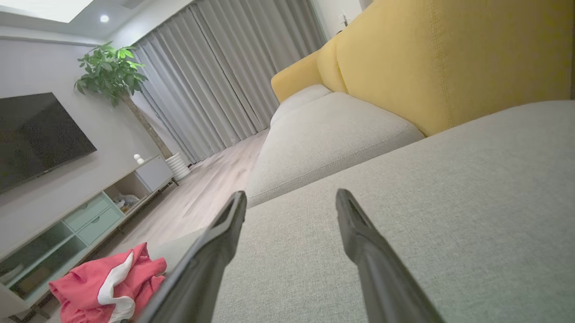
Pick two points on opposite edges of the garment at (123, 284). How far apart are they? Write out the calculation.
Actual size ≈ 16.6 cm
Endpoints: (62, 305), (163, 272)
Size in the image = √((163 - 62)² + (305 - 272)²) = 106 px
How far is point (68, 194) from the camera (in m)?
2.072
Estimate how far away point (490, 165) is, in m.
0.271
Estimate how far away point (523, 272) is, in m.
0.163
